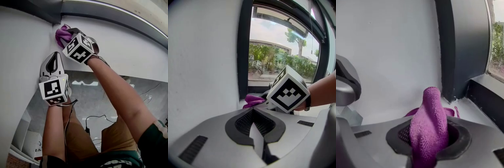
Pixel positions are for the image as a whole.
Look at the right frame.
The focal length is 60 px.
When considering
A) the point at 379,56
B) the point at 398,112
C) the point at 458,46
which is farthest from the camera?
the point at 398,112

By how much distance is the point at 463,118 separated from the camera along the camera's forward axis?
0.298 ft

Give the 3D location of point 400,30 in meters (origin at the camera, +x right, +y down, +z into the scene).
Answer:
(-0.036, -0.089, 0.084)

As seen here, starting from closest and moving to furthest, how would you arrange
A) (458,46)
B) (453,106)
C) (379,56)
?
(458,46) < (379,56) < (453,106)

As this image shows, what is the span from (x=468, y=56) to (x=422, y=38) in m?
0.087

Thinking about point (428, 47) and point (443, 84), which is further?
point (443, 84)

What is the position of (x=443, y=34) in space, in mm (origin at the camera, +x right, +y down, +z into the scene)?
(37, -85, 82)

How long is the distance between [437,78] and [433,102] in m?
0.071

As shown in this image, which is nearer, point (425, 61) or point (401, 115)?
point (425, 61)

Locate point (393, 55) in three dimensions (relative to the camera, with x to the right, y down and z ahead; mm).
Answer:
(-49, -50, 101)

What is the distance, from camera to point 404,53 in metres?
0.103

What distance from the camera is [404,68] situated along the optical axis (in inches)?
4.54

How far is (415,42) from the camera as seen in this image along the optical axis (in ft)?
0.317

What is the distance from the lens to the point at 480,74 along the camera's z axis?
0.105 metres

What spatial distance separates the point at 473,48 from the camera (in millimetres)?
72

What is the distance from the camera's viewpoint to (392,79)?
12.0 cm

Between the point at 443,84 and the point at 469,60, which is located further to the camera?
the point at 443,84

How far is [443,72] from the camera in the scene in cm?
12.3

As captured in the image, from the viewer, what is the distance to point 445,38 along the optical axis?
0.079 meters

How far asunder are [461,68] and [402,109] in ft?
0.533

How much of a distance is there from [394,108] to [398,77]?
0.086 m

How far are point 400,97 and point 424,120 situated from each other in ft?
0.296

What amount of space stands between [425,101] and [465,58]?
0.322ft
